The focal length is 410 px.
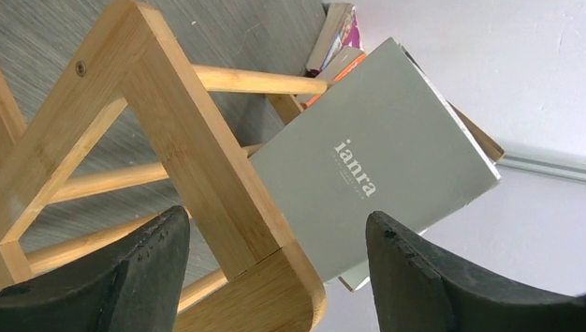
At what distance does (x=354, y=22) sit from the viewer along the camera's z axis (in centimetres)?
66.4

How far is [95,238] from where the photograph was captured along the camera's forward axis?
29.1cm

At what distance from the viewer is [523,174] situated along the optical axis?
86.7 centimetres

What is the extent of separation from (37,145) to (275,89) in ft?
0.545

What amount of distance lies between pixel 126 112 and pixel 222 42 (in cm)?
14.1

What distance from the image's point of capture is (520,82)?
66.2cm

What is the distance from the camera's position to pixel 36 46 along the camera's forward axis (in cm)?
26.5

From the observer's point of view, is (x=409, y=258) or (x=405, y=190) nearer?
(x=409, y=258)

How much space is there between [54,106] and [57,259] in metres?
0.129

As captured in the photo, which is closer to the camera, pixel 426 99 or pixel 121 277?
pixel 121 277

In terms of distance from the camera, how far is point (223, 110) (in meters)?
0.458

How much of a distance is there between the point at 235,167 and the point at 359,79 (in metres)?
0.254

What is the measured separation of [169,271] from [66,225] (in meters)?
0.240

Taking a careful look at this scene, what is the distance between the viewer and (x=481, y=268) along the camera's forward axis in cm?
8.9

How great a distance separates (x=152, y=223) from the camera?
0.120 m

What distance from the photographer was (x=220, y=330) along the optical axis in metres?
0.149

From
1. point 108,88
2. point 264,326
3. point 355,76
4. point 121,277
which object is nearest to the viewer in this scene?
point 121,277

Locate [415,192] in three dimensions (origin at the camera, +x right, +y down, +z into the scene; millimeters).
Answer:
(107, 23, 356)

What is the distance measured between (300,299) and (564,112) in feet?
2.398

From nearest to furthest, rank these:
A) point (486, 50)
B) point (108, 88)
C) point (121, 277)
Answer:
point (121, 277) < point (108, 88) < point (486, 50)

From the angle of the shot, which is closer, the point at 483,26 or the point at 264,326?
the point at 264,326

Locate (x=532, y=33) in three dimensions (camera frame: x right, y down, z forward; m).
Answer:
(0.330, -0.183, 0.562)

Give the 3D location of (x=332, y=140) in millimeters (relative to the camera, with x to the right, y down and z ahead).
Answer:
(37, -24, 385)
